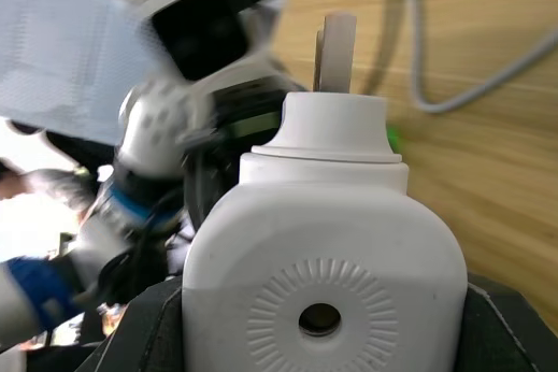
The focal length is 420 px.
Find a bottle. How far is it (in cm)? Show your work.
Position in the image: (325, 282)
Edge pixels: (184, 271), (466, 271)
Span in the image = 466 - 184 = 282 px
Actual span ≈ 5.5 cm
Distance from the camera = focal length · actual span / span in the image = 420 · 5.5 / 282 = 8.2 cm
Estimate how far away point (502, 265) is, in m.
0.30
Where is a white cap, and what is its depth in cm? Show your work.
Position in the image: (327, 126)
Edge pixels: (326, 159), (330, 94)
Span in the image = √((330 - 326)² + (159 - 94)²) = 65 px
Actual span ≈ 1.2 cm
Distance from the camera = focal length · actual span / span in the image = 420 · 1.2 / 65 = 7.8 cm
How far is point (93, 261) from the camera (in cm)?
32.5
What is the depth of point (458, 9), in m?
0.36
